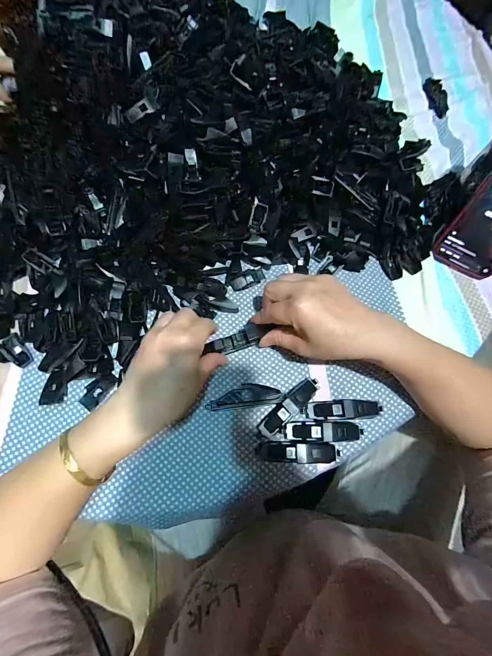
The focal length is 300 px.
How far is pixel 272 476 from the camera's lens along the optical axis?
28.9cm

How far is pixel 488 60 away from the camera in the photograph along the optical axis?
20.37 inches

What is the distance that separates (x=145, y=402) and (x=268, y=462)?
13.8 cm

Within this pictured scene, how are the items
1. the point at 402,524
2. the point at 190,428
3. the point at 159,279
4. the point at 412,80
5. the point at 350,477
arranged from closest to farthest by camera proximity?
the point at 190,428 → the point at 159,279 → the point at 402,524 → the point at 350,477 → the point at 412,80

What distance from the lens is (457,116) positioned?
0.46m

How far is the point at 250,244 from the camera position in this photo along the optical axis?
0.35 m

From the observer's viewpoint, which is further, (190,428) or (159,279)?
(159,279)

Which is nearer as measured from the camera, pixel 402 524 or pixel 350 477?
pixel 402 524

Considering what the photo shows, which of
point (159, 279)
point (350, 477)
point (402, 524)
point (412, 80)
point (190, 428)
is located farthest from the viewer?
point (412, 80)

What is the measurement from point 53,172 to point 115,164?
76 millimetres

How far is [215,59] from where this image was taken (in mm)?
411

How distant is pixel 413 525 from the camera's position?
376mm

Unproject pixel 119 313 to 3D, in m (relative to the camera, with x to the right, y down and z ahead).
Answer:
(-0.137, -0.015, 0.323)

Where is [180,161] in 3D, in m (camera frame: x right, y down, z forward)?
(-0.071, -0.182, 0.326)

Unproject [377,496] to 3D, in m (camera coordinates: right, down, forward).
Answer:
(0.179, 0.230, 0.406)

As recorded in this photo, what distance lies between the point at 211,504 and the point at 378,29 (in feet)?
2.65

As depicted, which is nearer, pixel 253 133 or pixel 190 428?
pixel 190 428

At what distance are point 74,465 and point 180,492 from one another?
0.10 metres

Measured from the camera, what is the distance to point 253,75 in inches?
14.24

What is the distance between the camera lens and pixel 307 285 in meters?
0.26

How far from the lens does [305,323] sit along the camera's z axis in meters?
0.26

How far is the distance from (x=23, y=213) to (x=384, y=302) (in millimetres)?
438

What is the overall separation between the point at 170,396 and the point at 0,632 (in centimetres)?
18.3
